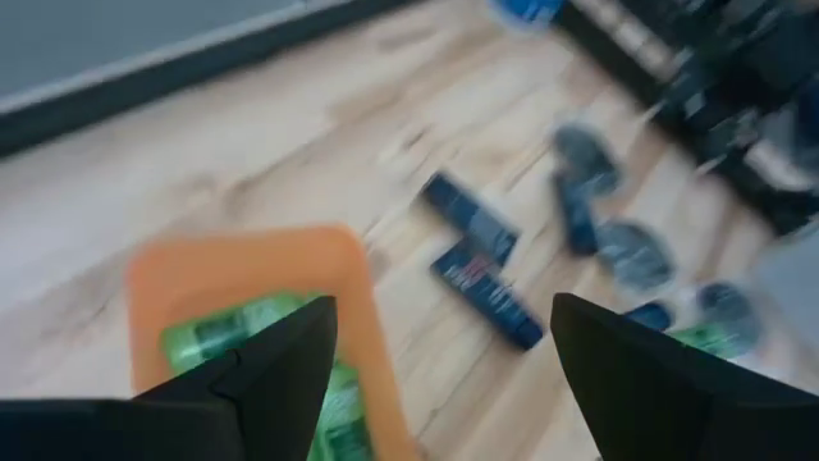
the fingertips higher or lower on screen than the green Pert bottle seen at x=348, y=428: higher
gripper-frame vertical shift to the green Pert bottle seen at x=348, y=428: down: 14 centimetres
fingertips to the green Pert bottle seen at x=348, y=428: 17 centimetres
